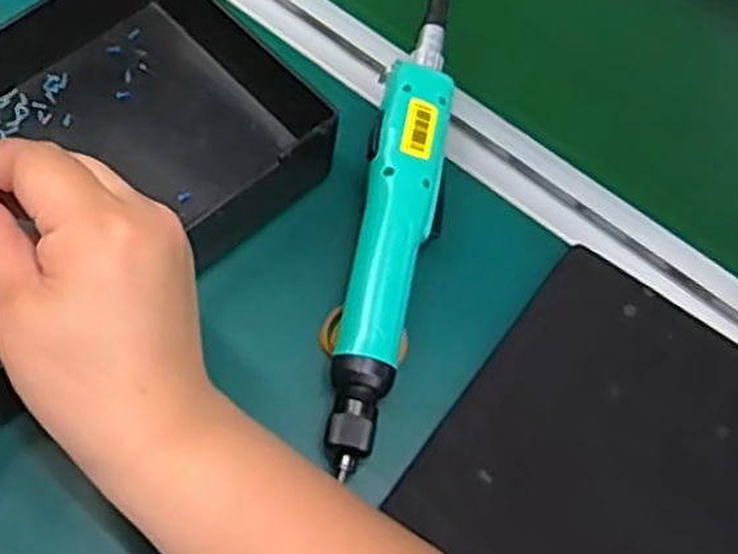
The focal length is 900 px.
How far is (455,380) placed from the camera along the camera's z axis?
43.4 cm

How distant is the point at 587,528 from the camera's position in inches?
15.66

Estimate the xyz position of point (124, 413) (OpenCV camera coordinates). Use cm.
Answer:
(-8.3, 4.6, 29.9)

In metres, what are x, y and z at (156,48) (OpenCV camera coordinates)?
(-0.122, -0.130, 0.497)

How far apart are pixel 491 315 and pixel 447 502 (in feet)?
0.314

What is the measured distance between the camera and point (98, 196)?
0.297 m

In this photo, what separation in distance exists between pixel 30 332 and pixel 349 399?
0.161m

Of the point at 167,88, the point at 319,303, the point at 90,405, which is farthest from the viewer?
the point at 167,88

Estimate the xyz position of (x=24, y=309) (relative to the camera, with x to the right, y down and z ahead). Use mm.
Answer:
(-116, 11, 292)

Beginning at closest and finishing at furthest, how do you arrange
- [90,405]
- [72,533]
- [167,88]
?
[90,405]
[72,533]
[167,88]

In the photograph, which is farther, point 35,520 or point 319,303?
point 319,303

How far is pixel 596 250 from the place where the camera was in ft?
1.522

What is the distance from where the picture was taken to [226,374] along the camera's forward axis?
41.9 centimetres

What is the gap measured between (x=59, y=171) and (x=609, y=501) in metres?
0.269

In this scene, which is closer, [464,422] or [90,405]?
[90,405]

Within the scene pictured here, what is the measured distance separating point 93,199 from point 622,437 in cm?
25.9

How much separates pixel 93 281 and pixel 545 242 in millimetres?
257

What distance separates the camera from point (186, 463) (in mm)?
304

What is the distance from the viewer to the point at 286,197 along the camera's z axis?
461 mm

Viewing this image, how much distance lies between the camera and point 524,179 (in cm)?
49.5

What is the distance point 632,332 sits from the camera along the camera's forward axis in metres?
0.443

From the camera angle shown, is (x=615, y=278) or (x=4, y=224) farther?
(x=615, y=278)

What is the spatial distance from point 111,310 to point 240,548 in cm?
9.1
